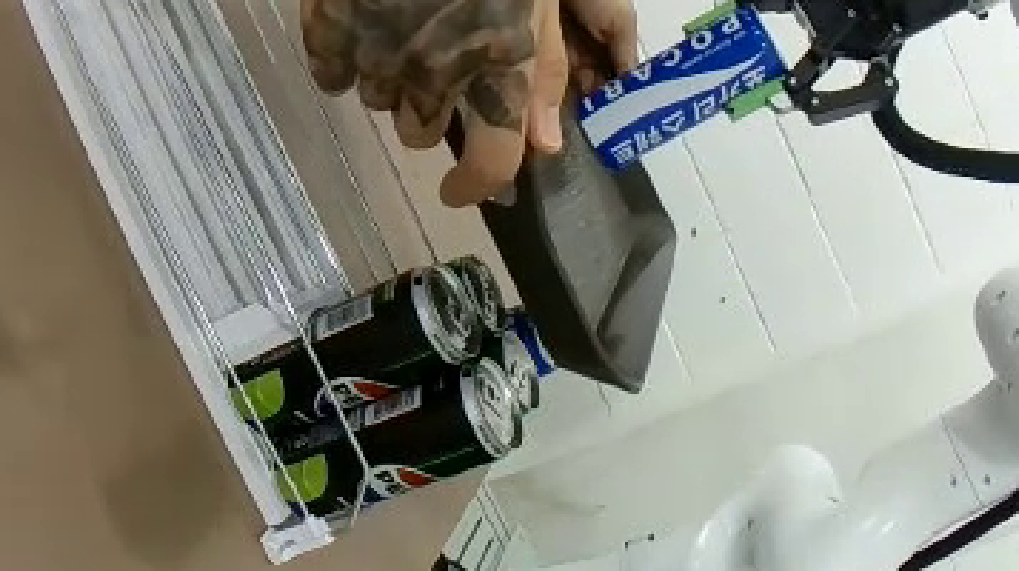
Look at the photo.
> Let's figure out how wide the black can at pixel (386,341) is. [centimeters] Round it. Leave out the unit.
5
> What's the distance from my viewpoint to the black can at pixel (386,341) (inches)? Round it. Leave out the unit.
21
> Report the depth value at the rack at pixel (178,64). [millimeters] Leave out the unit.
645
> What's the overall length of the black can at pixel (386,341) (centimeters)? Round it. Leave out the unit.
14
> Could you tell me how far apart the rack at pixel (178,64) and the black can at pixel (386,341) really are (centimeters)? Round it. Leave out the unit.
26
